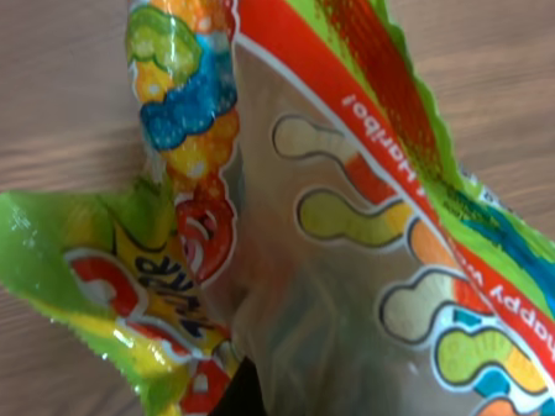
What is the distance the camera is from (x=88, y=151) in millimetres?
236

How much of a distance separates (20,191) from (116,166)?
5.4 cm

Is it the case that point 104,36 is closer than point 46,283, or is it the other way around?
point 46,283

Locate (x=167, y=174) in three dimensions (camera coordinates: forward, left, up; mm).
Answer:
(126, 34, 10)

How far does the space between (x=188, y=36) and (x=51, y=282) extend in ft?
0.261

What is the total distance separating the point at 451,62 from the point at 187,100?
0.676 feet

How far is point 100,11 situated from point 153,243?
16.4 cm

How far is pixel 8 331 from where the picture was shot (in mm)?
247

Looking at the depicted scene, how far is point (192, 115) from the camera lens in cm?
12.0

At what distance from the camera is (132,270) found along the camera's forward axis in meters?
0.119

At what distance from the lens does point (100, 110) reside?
0.767ft

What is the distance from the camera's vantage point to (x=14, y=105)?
0.228 metres

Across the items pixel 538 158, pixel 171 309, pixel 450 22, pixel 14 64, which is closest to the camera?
pixel 171 309

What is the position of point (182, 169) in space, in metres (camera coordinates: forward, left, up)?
(0.121, 0.028, 0.011)

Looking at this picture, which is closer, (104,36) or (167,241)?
(167,241)

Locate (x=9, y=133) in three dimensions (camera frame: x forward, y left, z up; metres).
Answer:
(0.230, 0.147, 0.041)

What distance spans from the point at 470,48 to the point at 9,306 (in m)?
0.328

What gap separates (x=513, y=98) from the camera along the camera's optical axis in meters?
0.265

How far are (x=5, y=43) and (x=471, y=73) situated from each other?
0.907 ft

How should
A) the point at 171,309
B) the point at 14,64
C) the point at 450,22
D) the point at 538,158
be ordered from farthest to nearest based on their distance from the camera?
the point at 538,158, the point at 450,22, the point at 14,64, the point at 171,309

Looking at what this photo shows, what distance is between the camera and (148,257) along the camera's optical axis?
12.4 cm

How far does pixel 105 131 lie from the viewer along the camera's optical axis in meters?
0.236

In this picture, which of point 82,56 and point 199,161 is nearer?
point 199,161
